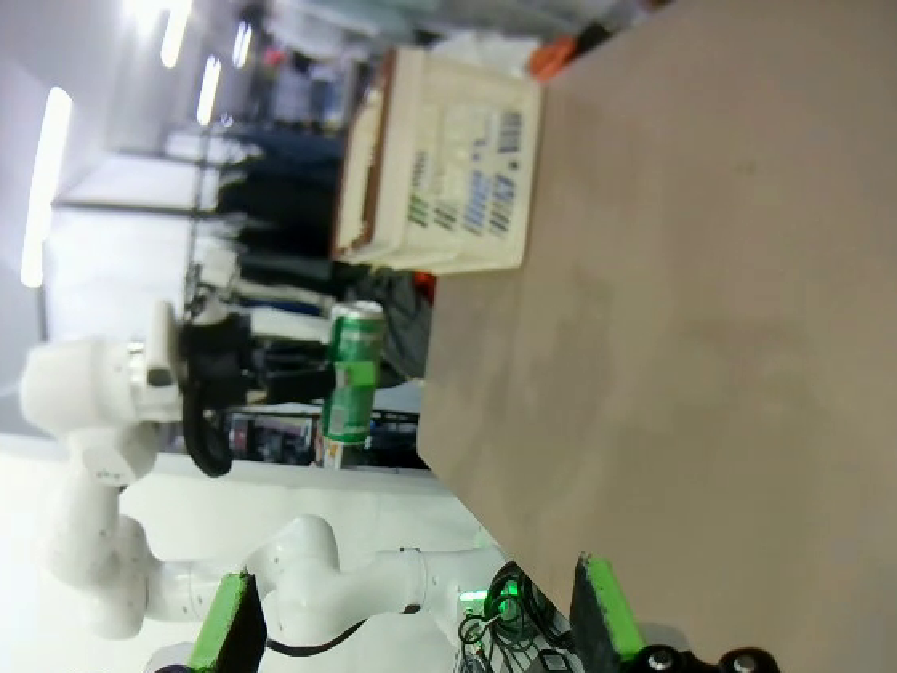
Estimate depth: the can at pixel [357, 321]. -> Approximately 550 mm.
Figure out the length of the can at pixel [357, 321]. -> Approximately 141 mm.
From this photo, how wide is the can at pixel [357, 321]? -> Approximately 41 mm.
